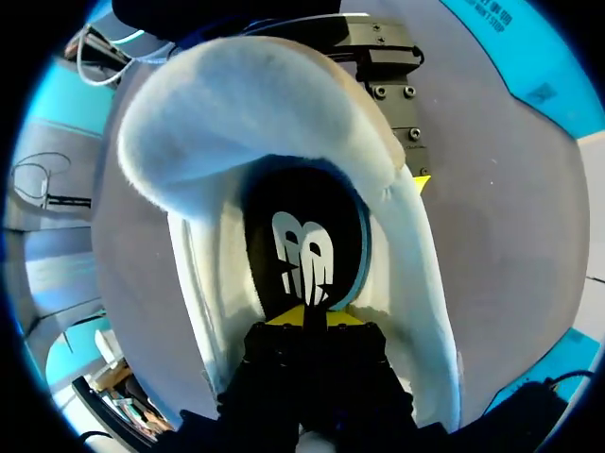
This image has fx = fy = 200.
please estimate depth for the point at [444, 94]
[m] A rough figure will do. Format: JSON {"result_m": 0.12}
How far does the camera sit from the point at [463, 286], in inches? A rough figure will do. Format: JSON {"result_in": 5}
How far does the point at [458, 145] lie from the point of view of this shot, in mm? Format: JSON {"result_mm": 118}
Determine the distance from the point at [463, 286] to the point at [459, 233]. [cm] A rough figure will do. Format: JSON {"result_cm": 4}
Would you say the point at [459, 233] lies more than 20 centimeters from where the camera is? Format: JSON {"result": false}
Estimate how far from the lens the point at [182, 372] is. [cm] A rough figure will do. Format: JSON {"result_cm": 16}
